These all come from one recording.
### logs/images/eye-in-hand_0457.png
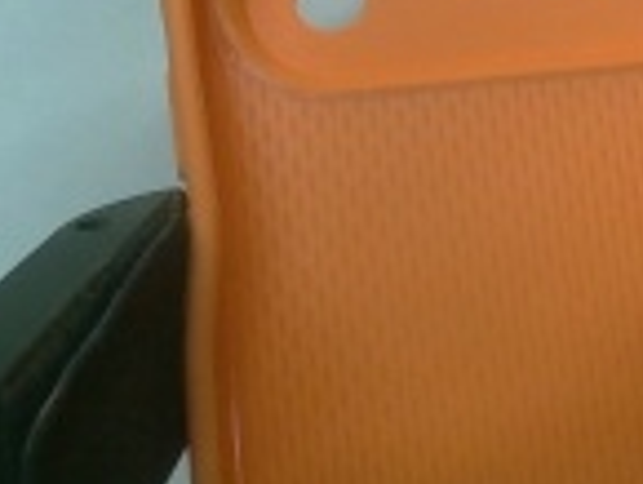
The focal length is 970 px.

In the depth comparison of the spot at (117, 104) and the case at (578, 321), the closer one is the case at (578, 321).
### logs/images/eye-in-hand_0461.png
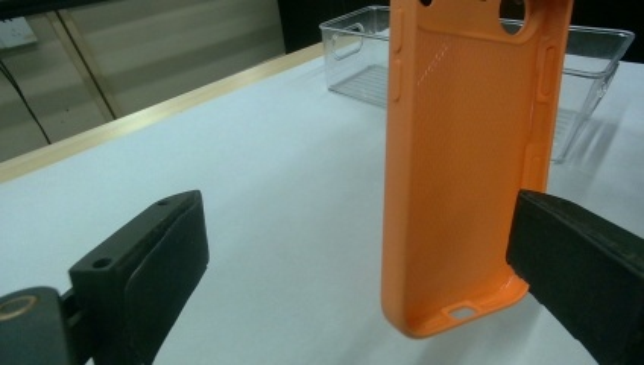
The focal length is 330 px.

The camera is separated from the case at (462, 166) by one hundred twenty-three millimetres.
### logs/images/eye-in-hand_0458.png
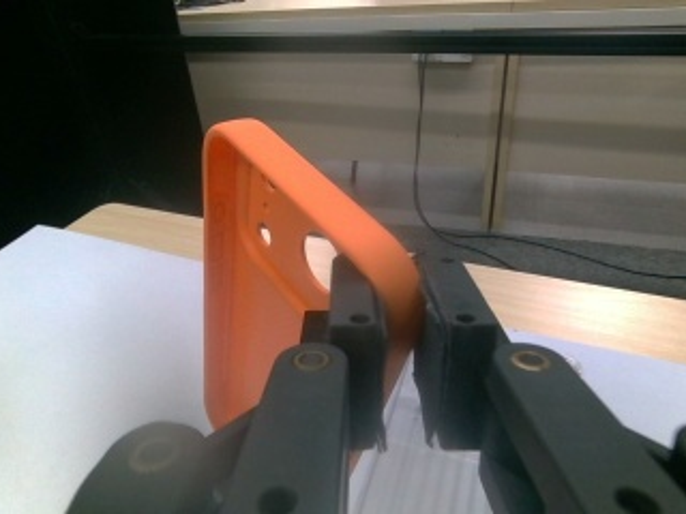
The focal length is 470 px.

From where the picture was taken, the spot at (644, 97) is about one thousand two hundred twenty-four millimetres away.
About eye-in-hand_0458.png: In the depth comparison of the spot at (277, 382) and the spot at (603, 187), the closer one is the spot at (277, 382).
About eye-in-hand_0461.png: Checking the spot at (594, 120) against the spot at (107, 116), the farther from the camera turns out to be the spot at (107, 116).
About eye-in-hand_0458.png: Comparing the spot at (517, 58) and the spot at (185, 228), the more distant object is the spot at (517, 58).
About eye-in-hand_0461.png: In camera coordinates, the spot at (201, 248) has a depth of eighty-seven millimetres.
